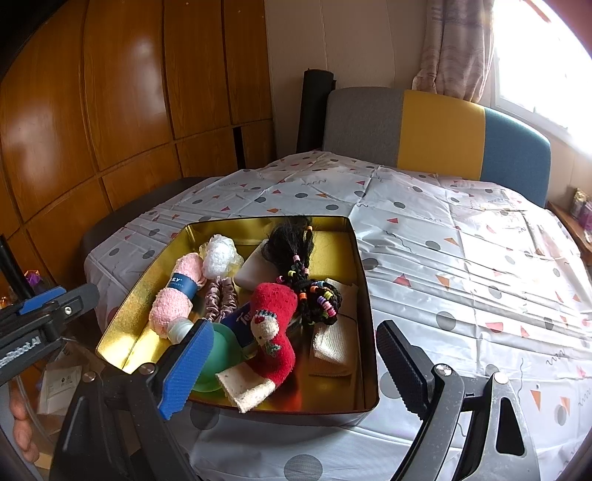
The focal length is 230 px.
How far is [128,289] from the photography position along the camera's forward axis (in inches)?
12.22

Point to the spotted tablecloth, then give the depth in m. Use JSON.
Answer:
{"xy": [443, 266], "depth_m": 0.311}

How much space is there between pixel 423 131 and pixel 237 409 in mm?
1042

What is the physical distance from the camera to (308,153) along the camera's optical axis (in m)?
0.894

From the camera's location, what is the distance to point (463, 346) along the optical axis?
0.200 meters

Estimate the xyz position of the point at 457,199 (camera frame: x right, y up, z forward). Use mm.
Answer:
(492, 178, 541)

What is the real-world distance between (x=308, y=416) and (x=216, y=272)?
21.6cm

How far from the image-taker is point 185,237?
1.177ft

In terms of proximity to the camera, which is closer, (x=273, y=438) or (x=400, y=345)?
(x=400, y=345)

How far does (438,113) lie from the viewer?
2.154 feet

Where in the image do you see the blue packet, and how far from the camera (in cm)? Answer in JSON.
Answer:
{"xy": [242, 320], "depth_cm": 22.3}

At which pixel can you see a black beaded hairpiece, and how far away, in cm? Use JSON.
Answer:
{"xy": [301, 266], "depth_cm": 24.6}

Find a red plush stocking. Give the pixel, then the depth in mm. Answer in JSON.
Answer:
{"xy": [275, 325], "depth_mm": 175}

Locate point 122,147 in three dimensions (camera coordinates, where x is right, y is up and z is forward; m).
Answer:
(-0.693, 0.449, 0.638)

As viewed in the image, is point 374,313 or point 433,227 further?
point 433,227

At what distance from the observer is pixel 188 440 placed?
144 mm

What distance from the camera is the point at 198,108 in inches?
34.47

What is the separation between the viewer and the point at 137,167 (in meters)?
0.738

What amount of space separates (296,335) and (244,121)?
1321 millimetres

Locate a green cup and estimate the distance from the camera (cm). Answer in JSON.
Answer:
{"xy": [218, 355], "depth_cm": 18.9}

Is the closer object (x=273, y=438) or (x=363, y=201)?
(x=273, y=438)

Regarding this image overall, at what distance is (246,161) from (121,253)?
102.6cm

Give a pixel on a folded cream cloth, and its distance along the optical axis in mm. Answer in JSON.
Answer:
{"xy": [335, 338], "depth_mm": 193}
